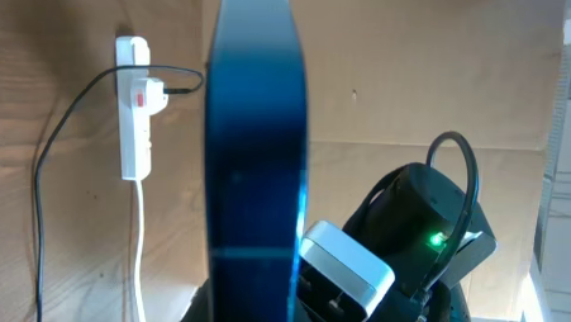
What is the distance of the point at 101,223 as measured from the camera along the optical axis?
0.535m

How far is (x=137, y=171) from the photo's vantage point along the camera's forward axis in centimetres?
58.8

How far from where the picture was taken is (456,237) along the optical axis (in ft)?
0.755

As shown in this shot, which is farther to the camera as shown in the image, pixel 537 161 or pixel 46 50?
pixel 537 161

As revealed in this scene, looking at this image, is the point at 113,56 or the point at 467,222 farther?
the point at 113,56

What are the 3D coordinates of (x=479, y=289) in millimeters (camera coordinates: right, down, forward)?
(446, 298, 993)

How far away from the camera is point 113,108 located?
54.6 centimetres

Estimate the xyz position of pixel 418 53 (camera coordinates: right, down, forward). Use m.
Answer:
(0.282, -0.230, 0.904)

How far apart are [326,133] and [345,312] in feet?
2.622

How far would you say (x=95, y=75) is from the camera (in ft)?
1.634

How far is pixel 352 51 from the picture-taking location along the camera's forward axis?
923 mm

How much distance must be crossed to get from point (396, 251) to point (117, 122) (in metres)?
0.448

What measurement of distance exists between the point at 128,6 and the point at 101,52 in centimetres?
11.1

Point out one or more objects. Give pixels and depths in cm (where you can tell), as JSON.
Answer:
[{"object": "white cord", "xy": [138, 259]}, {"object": "socket", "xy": [136, 117], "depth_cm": 56.8}, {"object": "phone", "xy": [255, 117], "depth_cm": 5.0}]

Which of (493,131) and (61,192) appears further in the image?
(493,131)

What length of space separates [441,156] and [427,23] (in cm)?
28.9

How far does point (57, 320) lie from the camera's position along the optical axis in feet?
1.461

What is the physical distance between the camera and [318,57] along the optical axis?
0.935 metres
